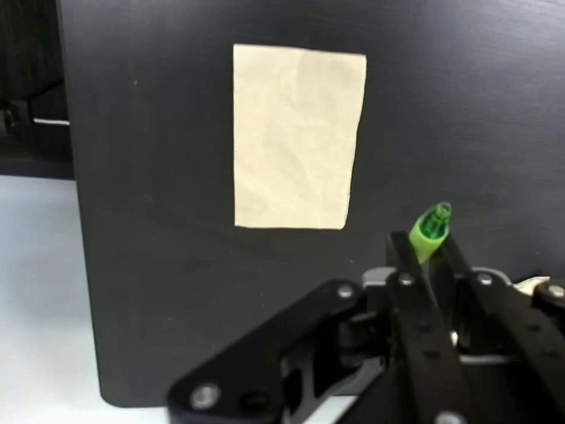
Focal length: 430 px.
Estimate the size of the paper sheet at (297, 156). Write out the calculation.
Real span ~ 16.4 cm
Edges: (297, 227), (299, 48)
Apparent span = sqrt((299 - 297)**2 + (227 - 48)**2) = 179 px
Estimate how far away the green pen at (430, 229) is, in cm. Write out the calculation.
Real span ~ 1.2 cm
Edges: (418, 218), (443, 240)
Apparent span = sqrt((443 - 418)**2 + (240 - 218)**2) = 33 px
Depth = focal length * real span / apparent span = 430 * 1.2 / 33 = 15.6 cm
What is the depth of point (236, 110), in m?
0.357
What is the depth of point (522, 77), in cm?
38.6
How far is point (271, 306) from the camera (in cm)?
46.7
